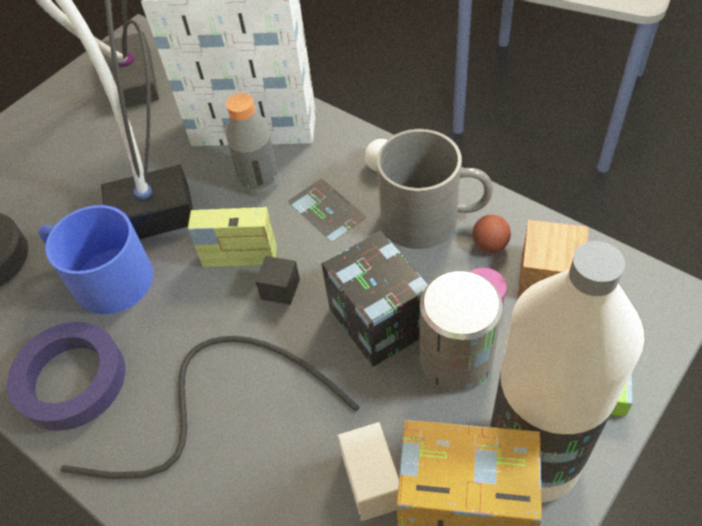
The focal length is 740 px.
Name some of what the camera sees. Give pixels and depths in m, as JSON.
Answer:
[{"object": "cube", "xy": [277, 280], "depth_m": 0.789}, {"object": "card", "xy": [326, 209], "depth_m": 0.887}, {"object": "bottle", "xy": [569, 362], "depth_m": 0.474}, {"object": "ball", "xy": [491, 233], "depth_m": 0.801}]

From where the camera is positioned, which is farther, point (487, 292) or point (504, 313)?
point (504, 313)

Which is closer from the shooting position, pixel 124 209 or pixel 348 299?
pixel 348 299

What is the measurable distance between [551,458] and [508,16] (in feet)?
5.624

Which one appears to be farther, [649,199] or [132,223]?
[649,199]

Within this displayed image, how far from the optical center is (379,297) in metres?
0.706

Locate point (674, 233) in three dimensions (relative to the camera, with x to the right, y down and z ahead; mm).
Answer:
(744, -68, 1701)

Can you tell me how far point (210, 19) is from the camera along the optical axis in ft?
2.649

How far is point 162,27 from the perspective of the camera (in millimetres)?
819

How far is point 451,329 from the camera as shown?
0.652 m

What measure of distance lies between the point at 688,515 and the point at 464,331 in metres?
0.940

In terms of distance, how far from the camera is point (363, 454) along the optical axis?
2.134ft

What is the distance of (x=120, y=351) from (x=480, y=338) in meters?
0.383

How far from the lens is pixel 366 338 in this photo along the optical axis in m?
0.723

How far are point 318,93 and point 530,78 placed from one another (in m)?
0.591

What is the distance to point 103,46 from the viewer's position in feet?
3.205

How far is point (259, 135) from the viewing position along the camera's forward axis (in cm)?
83.6

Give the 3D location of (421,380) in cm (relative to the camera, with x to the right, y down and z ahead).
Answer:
(7.1, 11.8, 74.7)
